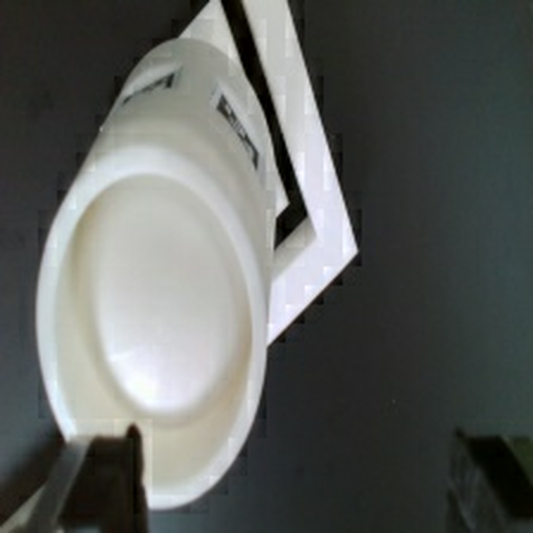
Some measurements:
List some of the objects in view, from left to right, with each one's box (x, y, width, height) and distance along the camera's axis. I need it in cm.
1. white cylindrical container: [36, 40, 240, 469]; 11.3 cm
2. white rectangular frame: [183, 0, 174, 343]; 23.8 cm

